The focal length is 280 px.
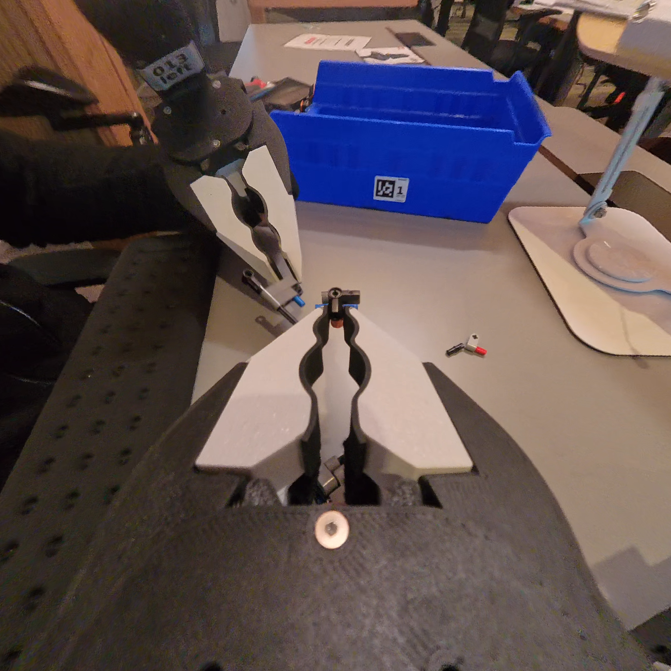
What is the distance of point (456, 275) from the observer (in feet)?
0.997

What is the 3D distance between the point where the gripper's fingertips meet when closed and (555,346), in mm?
220

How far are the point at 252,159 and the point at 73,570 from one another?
271 mm

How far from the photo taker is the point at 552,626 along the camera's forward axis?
0.040 m

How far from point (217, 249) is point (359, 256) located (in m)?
0.163

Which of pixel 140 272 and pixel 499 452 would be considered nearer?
pixel 499 452

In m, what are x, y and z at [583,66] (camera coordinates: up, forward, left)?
(1.687, 1.768, -1.555)

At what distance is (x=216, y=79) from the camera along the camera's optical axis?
0.669 feet

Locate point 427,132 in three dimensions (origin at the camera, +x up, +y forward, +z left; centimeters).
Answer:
(20.4, 28.3, -9.2)

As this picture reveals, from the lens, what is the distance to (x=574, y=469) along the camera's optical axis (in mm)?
192

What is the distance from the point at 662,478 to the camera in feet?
0.620

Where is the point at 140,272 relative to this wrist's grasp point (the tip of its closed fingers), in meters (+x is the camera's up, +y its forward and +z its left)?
(0.047, 0.125, 0.193)

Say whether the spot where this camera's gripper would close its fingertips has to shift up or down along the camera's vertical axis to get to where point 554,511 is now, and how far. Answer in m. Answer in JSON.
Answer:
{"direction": "down", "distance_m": 0.050}

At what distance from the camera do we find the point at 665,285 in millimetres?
282

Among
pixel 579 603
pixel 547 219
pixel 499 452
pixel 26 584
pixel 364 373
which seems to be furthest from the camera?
pixel 547 219

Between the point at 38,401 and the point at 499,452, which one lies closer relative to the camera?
the point at 499,452

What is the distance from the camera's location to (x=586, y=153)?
0.466m

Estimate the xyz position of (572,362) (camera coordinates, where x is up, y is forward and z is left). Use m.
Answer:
(-0.023, 0.241, -0.203)

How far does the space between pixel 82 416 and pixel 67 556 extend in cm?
8.3

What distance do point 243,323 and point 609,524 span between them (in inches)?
11.85

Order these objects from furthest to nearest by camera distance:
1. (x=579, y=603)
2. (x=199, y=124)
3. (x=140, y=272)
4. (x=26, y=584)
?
(x=140, y=272), (x=199, y=124), (x=26, y=584), (x=579, y=603)

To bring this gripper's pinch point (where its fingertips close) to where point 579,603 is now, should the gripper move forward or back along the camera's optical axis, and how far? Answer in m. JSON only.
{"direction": "back", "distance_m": 0.108}

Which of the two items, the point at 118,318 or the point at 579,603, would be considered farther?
the point at 118,318

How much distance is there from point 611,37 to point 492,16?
2.539 m

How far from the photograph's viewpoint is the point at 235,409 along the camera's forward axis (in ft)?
0.253

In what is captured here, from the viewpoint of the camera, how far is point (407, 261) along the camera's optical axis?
1.038 feet

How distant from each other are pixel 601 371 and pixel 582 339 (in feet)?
0.099
